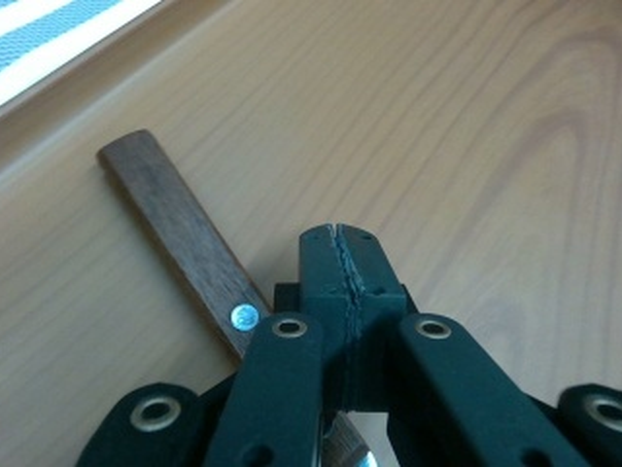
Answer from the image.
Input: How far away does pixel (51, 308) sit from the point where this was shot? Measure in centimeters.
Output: Approx. 9.8 centimeters
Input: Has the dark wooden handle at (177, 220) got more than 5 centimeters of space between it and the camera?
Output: Yep
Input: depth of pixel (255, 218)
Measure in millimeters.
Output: Approx. 121 millimeters
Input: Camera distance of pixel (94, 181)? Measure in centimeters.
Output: Approx. 11.6 centimeters
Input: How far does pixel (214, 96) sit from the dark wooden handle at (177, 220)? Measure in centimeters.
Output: Approx. 5.3 centimeters
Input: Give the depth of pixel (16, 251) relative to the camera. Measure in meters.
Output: Approx. 0.102 meters
